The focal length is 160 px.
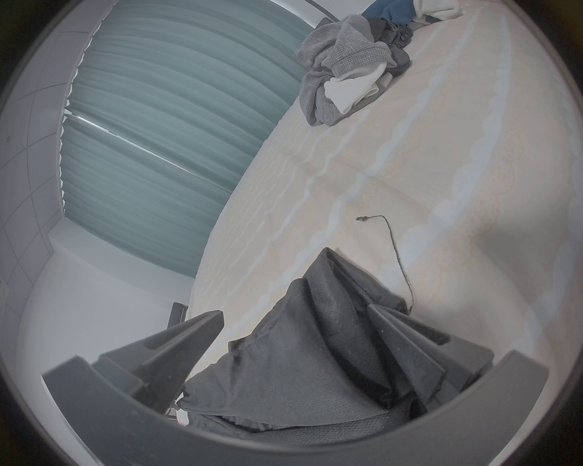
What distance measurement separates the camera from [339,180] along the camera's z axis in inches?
6.11

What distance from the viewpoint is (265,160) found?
586 mm

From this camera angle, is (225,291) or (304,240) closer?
(304,240)

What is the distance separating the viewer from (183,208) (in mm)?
1535

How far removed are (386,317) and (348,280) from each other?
0.122 feet

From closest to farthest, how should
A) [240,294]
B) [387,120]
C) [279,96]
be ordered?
[387,120], [240,294], [279,96]

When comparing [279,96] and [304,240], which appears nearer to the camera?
[304,240]

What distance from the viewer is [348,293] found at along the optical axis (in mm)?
97

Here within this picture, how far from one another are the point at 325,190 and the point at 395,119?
0.108m

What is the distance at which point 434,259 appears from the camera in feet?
0.210

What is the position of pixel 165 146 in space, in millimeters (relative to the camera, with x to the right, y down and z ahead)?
(-1185, -816, 1111)

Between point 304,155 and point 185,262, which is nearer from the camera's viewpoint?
point 304,155

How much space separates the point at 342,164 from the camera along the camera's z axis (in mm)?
163

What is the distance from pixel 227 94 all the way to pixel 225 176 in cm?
74.1

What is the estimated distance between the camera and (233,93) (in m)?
0.977

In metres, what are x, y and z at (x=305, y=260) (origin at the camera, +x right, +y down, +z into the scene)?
(0.014, 0.027, 0.151)

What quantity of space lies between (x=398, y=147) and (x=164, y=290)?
2.725 metres

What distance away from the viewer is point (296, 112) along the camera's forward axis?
54.4cm

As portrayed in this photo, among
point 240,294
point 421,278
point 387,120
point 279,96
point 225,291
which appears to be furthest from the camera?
point 279,96

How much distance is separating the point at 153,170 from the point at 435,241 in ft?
6.494

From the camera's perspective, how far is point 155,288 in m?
1.725

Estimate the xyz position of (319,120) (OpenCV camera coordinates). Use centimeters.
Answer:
(5.4, -21.5, 25.8)

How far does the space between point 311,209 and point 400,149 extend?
0.359 ft
